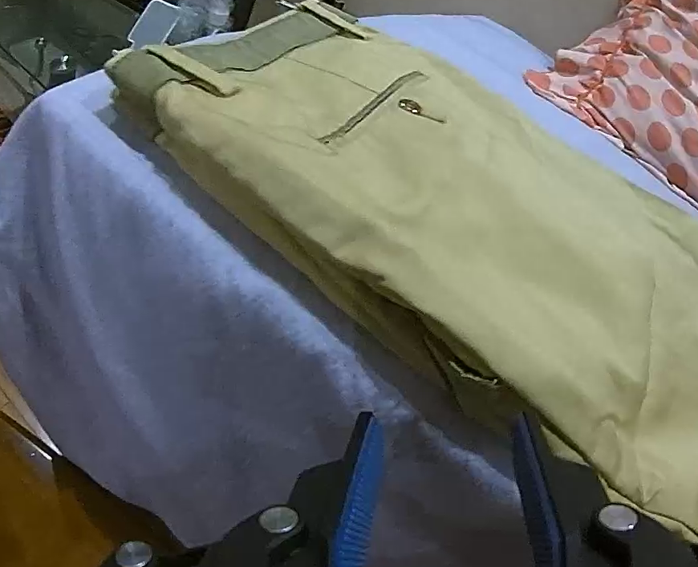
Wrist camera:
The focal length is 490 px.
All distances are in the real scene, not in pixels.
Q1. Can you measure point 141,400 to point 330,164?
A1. 13.3 cm

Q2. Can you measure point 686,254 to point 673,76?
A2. 24.8 cm

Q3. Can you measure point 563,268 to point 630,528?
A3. 13.0 cm

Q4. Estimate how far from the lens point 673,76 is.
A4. 39.0 cm

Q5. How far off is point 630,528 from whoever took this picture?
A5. 6.1 cm

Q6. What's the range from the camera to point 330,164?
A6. 16.7 cm

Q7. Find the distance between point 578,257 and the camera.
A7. 18.5 cm

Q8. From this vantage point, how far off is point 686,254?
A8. 27.2 cm

